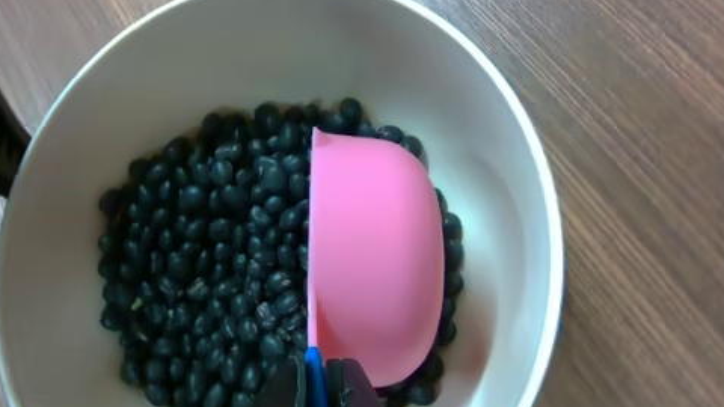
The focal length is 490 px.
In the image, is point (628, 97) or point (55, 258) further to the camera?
point (628, 97)

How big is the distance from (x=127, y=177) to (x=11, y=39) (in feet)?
0.723

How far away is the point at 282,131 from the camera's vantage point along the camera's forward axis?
0.600 feet

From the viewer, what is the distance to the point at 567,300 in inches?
8.15

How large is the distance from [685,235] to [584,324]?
0.172 ft

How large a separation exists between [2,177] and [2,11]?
25.1cm

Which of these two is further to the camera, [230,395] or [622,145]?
[622,145]

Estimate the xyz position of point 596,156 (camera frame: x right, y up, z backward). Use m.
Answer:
(0.099, 0.020, -0.216)

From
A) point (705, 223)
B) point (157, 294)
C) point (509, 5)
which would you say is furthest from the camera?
point (509, 5)

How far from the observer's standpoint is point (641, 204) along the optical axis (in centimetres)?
20.8

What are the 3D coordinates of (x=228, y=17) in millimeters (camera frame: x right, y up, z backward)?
(-45, 62, -160)

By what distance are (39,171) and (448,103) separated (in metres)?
0.138

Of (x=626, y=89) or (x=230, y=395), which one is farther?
(x=626, y=89)

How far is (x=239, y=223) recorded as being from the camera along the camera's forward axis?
0.180m

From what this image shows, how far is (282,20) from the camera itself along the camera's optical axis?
0.533ft

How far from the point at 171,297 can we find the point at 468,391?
108 millimetres

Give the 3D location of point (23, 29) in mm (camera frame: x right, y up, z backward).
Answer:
(-230, 118, -312)

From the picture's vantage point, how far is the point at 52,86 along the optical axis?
0.294 metres

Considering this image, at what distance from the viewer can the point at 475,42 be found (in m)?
0.238

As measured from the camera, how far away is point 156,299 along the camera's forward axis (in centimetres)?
17.6

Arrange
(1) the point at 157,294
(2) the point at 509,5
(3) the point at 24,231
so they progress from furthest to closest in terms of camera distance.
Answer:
(2) the point at 509,5 → (1) the point at 157,294 → (3) the point at 24,231

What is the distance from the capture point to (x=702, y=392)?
0.190m
